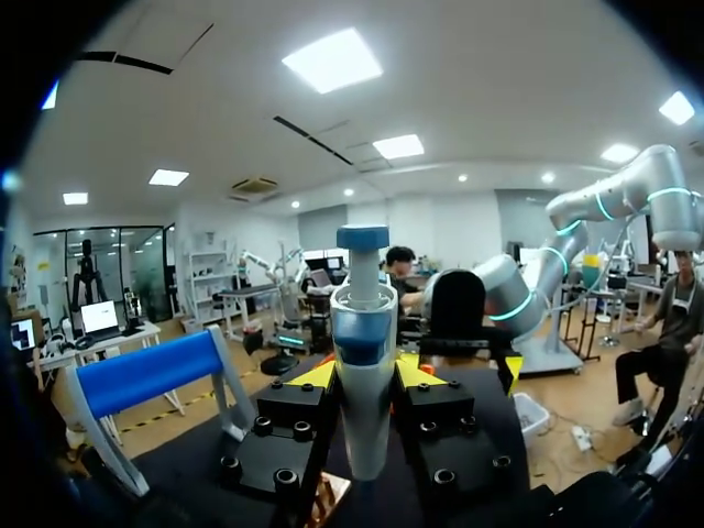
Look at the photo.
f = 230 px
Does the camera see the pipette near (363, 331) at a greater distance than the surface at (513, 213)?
No.
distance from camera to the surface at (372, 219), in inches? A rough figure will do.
Maybe 219 inches.
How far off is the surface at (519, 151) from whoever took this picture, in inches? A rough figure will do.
Roughly 101 inches.
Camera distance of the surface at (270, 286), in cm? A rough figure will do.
It's about 362 centimeters away.
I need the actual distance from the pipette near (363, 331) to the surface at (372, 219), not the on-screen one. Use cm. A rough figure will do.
Roughly 567 centimeters in a straight line.
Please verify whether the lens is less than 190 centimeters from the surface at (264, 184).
No.
